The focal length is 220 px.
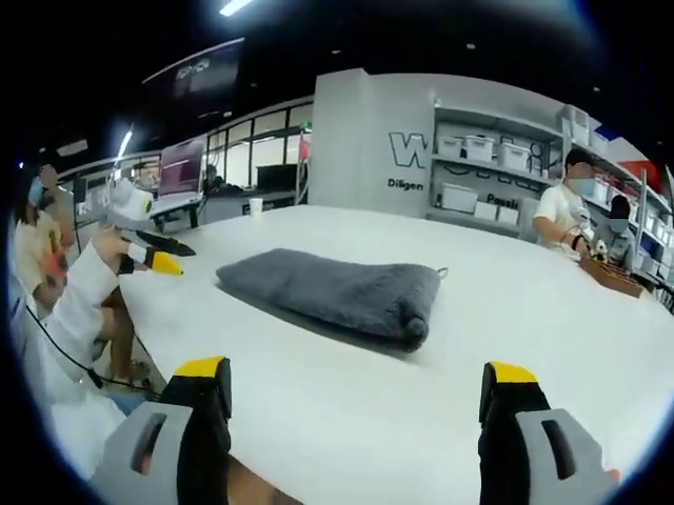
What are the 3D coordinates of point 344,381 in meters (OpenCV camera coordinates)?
(-0.004, 0.118, 0.197)

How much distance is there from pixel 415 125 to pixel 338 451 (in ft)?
10.110

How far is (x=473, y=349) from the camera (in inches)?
9.29

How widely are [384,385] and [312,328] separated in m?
0.121

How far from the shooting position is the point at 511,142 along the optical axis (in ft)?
6.309

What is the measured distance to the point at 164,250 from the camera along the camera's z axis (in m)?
0.314

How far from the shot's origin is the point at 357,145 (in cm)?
266.0

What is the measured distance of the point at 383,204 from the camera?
2902mm

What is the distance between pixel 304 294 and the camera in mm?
300

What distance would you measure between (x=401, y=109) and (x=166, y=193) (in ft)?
9.221

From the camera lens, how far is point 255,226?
0.808m

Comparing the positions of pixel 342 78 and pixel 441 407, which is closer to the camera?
pixel 441 407

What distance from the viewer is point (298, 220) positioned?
94.3 centimetres

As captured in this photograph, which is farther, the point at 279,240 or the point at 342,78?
the point at 342,78

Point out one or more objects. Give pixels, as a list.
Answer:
- brown tray [609,276]
- white sleeve [79,304]

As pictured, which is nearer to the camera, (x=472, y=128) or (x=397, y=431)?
(x=397, y=431)

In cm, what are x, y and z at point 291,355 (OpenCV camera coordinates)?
(-6.4, 10.3, 22.6)

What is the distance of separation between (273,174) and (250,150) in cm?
112.3
